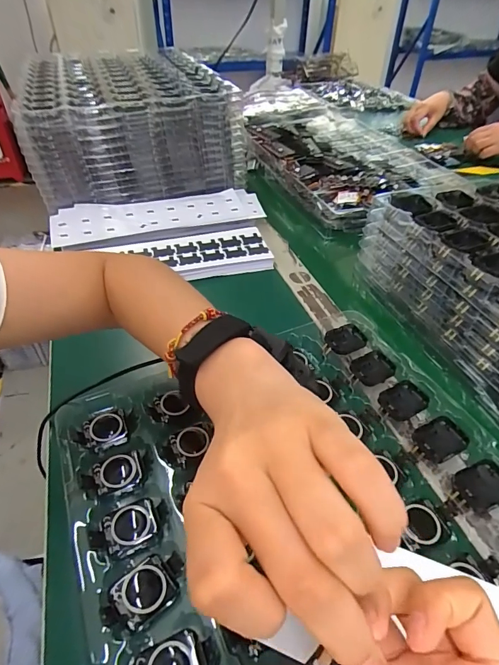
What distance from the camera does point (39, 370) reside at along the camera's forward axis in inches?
54.63

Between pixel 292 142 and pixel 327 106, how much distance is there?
441mm

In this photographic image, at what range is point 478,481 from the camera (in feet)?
1.05

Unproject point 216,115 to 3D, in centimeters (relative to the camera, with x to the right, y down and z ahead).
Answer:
(-5.3, -34.6, 62.8)

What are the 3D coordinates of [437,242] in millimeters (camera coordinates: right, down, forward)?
(201, -97, 421)

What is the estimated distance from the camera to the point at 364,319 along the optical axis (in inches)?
17.61

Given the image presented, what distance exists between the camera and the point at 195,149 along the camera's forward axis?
0.66m

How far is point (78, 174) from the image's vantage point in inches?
24.34

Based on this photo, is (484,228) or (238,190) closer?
(484,228)

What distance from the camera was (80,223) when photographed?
1.989 feet

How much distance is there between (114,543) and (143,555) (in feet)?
0.08

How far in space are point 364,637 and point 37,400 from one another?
1412 millimetres

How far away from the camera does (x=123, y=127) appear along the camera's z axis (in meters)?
0.59

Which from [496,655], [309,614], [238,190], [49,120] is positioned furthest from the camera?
[238,190]

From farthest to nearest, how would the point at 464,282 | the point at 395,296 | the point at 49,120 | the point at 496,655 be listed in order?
the point at 49,120 → the point at 395,296 → the point at 464,282 → the point at 496,655

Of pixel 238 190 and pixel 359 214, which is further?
pixel 238 190

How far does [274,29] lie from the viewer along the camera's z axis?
4.523 feet

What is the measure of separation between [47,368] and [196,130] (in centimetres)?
108.7

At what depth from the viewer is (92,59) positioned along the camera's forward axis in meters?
0.86

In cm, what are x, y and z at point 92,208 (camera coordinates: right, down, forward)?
(-25.1, -19.8, 63.2)

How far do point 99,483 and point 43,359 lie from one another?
124.9 centimetres
